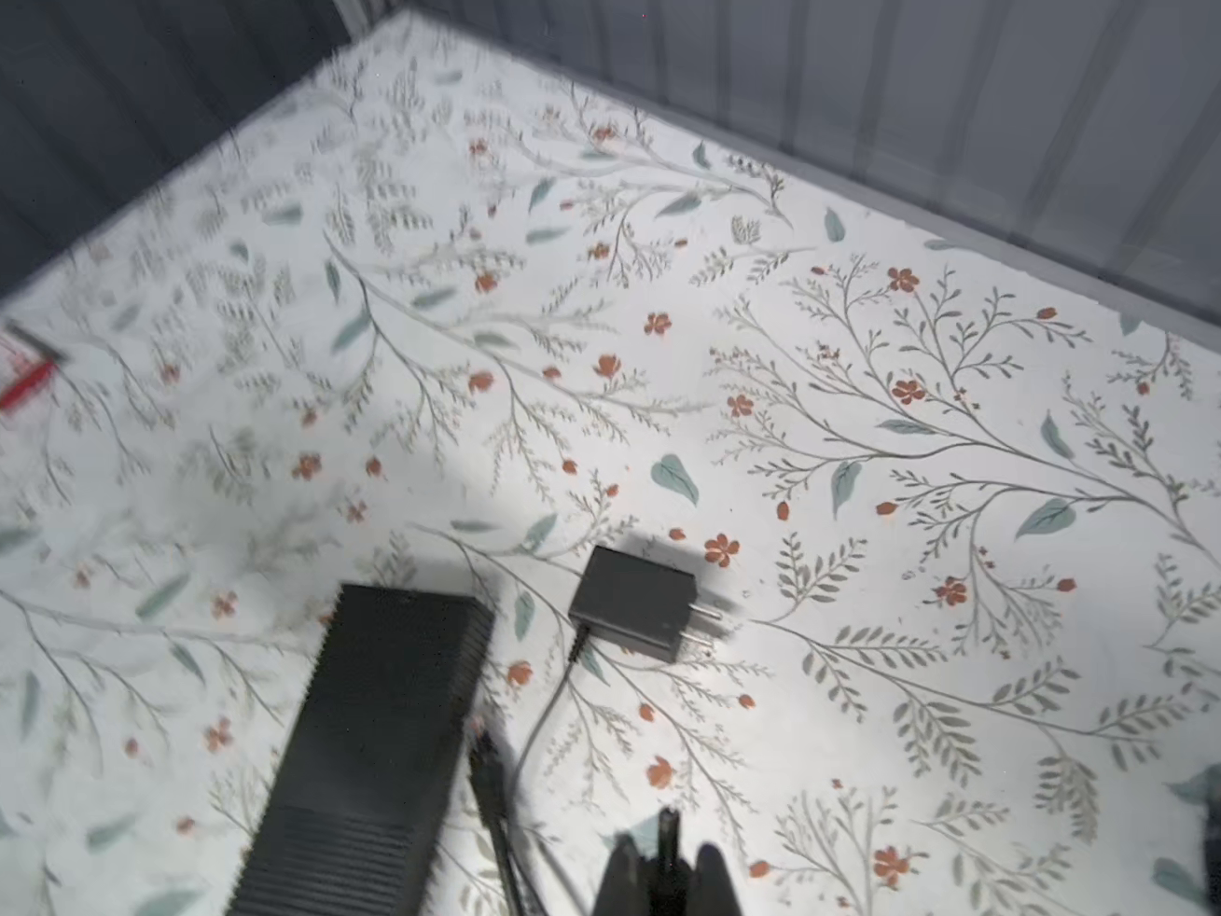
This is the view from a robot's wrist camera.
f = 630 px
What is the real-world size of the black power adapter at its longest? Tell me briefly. About 5cm.
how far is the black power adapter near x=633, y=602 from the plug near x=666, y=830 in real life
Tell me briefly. Best guess: 18cm.
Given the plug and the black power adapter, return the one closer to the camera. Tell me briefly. The plug is closer.
